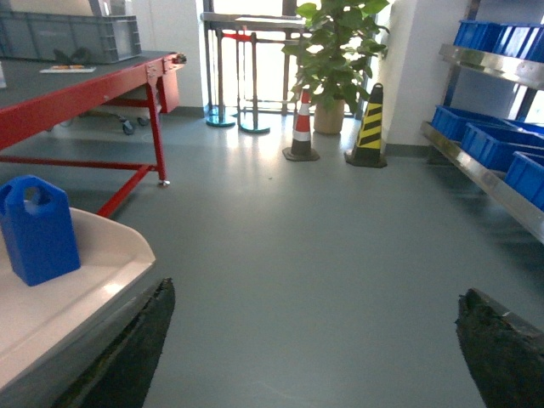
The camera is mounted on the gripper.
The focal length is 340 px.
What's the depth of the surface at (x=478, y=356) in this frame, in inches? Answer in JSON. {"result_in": 3.5}
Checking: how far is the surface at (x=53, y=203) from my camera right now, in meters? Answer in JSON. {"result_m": 0.282}
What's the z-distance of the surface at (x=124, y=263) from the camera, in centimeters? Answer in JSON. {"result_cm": 32.6}
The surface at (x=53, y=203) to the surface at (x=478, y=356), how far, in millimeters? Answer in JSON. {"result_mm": 311}
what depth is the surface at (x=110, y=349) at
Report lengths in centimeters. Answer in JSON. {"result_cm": 7.1}
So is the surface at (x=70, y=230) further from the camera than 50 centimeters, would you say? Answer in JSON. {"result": false}
